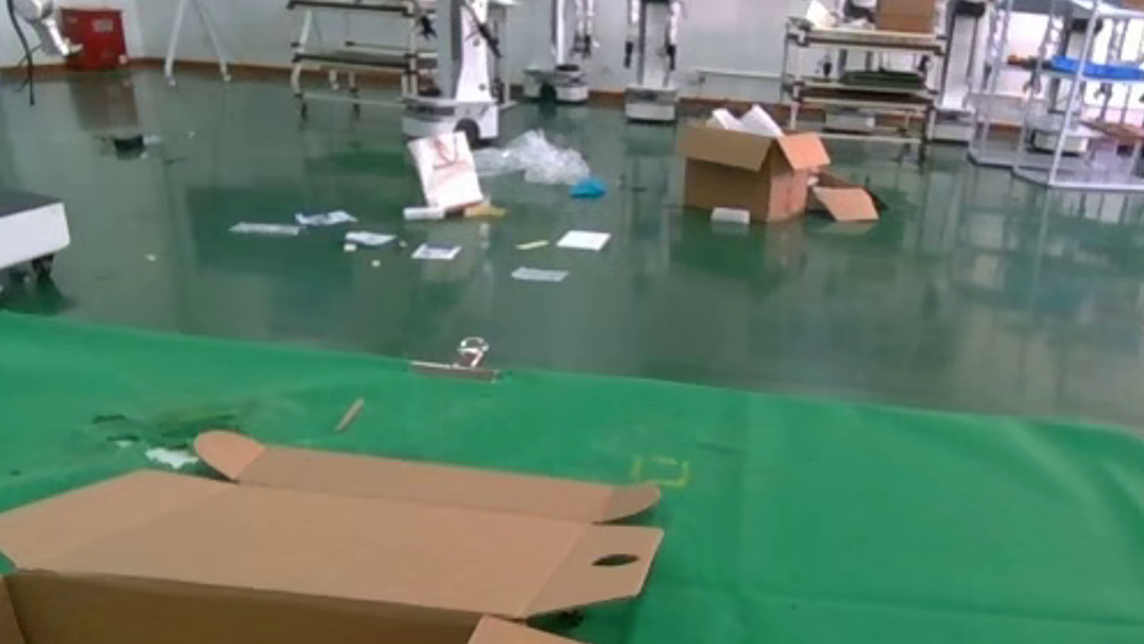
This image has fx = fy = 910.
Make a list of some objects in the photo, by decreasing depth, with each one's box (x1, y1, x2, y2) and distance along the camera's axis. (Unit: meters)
- red box: [60, 7, 129, 72]; 5.992 m
- clear plastic bag: [475, 129, 590, 185]; 4.897 m
- open cardboard box: [678, 122, 830, 222]; 4.096 m

